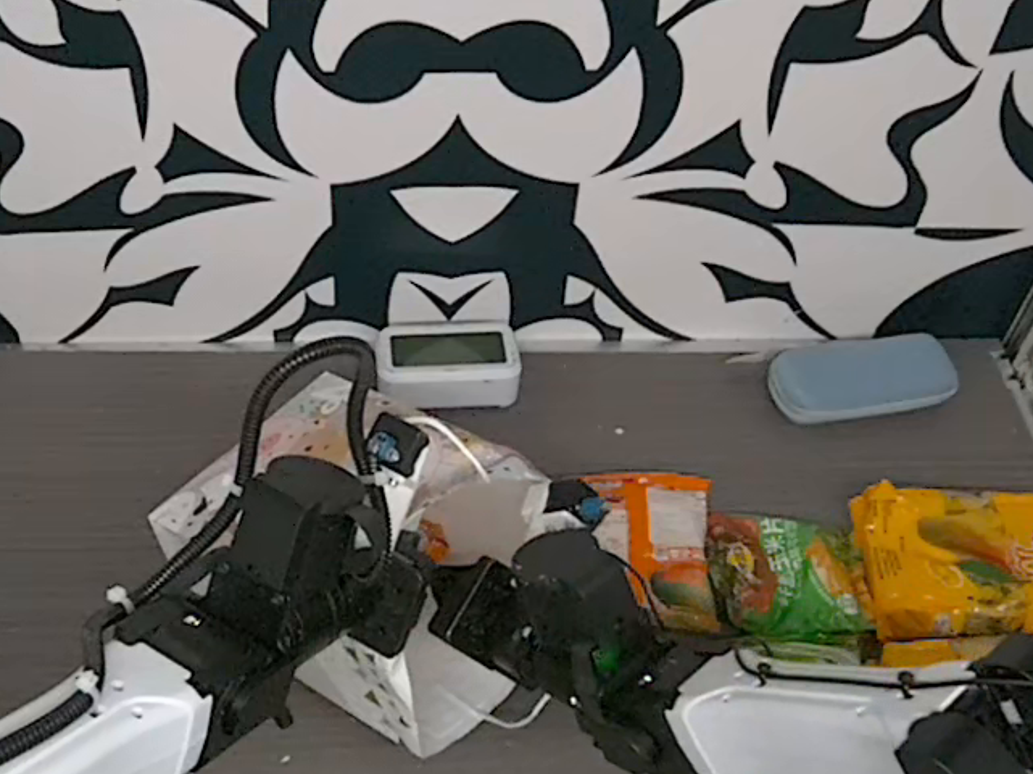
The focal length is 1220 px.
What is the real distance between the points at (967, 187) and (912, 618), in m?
0.433
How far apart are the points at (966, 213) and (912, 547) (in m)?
0.358
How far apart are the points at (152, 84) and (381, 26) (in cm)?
20.6
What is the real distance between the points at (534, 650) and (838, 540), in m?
0.390
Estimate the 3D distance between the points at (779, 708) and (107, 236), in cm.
81.2
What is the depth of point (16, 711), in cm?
54.8
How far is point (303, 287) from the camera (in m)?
1.233
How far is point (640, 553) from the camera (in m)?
1.047
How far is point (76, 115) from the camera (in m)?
1.078
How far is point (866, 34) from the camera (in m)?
1.028
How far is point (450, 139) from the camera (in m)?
1.107
